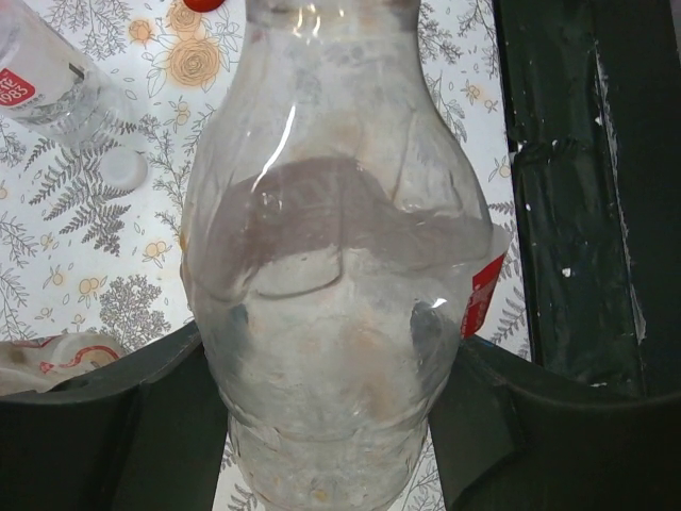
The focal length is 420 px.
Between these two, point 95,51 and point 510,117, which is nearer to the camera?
point 510,117

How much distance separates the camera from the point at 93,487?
62 millimetres

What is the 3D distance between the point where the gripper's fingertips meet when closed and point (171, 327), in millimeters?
201

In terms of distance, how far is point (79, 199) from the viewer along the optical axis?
0.328 meters

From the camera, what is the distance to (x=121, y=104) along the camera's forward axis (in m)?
0.334

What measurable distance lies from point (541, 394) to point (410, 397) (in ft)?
0.086

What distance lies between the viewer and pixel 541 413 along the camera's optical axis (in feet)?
0.196

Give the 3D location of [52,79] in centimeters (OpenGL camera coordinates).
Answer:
(-17.3, 11.1, -25.5)

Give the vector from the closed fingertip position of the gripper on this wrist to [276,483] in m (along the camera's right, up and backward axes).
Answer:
(-0.013, -0.039, 0.043)

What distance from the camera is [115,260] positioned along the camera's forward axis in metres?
0.319

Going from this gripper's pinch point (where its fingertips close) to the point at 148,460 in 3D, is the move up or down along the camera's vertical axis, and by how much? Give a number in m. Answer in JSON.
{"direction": "down", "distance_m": 0.018}

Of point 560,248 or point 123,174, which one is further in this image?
point 123,174

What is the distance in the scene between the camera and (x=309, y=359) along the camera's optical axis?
80mm

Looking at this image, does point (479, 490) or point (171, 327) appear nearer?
point (479, 490)

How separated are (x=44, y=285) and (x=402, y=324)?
0.341 m

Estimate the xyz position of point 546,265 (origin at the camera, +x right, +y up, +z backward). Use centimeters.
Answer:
(15.0, -0.4, -29.1)

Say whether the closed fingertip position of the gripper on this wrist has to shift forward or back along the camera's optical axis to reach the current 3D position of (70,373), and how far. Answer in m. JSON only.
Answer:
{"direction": "forward", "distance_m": 0.105}

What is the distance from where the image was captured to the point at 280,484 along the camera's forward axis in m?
0.106

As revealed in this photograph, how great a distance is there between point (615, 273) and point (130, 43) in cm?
41.0

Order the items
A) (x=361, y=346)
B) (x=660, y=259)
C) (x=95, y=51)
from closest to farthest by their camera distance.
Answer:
1. (x=361, y=346)
2. (x=660, y=259)
3. (x=95, y=51)

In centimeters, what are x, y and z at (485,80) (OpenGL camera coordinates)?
(11.4, 13.3, -30.7)

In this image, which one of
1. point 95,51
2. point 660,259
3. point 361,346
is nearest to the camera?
point 361,346

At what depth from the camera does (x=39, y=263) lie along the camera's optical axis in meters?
0.325

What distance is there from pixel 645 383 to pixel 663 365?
0.017 meters

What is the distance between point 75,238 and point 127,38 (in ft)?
0.556

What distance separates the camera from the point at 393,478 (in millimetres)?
109

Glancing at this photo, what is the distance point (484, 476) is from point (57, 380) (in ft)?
0.809
